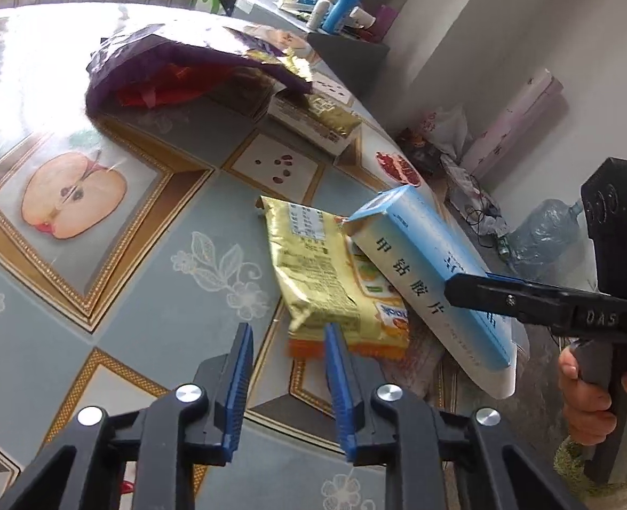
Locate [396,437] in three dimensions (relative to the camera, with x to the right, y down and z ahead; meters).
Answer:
(0.019, 0.041, 0.064)

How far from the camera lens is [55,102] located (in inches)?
6.91

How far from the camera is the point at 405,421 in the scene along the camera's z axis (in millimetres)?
67

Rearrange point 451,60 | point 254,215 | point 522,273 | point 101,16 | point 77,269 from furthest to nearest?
point 522,273 > point 451,60 > point 101,16 > point 254,215 > point 77,269

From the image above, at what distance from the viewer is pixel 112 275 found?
138mm

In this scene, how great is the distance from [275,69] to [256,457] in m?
0.242

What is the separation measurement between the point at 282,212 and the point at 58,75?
0.247 meters

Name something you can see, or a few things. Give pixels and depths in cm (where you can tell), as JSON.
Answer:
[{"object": "water jug", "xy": [539, 232]}, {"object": "purple bag", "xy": [192, 66]}, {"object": "gold-and-white box", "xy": [315, 120], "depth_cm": 25.6}, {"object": "yellow snack wrapper", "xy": [326, 275], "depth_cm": 17.5}, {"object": "round table", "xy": [21, 286], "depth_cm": 10.9}]

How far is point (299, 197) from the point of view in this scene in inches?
8.97

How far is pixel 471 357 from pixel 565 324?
75 mm

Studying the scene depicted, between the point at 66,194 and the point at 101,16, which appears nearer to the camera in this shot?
the point at 66,194

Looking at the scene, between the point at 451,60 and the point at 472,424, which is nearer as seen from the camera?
the point at 472,424

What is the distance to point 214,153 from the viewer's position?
8.57 inches

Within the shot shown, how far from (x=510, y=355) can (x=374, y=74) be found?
135.4cm

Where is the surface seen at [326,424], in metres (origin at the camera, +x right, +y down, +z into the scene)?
(0.007, 0.083, 0.145)

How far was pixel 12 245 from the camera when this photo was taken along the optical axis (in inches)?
4.52

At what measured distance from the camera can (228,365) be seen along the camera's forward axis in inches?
3.49

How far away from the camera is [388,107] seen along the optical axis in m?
1.325
